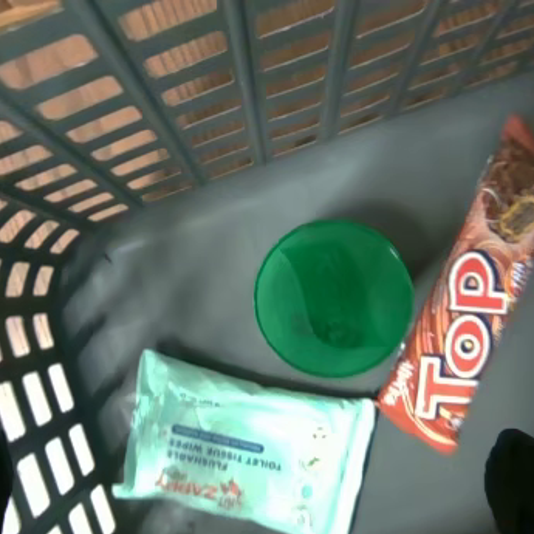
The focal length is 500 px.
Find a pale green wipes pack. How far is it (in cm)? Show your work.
Pixel: (246, 449)
Edge pixels: (132, 429), (360, 480)
Apparent size = √((360 − 132)² + (480 − 429)²) = 234 px
Actual size ≈ 12.6 cm
Depth = focal length × actual size ÷ apparent size = 500 × 12.6 ÷ 234 = 26.9 cm
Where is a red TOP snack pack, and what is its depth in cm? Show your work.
Pixel: (531, 172)
Edge pixels: (445, 268), (515, 301)
Apparent size = √((515 − 445)² + (301 − 268)²) = 77 px
Actual size ≈ 4.0 cm
Depth = focal length × actual size ÷ apparent size = 500 × 4.0 ÷ 77 = 26.0 cm
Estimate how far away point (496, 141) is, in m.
0.282
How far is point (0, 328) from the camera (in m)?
0.237
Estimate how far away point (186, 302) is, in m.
0.292
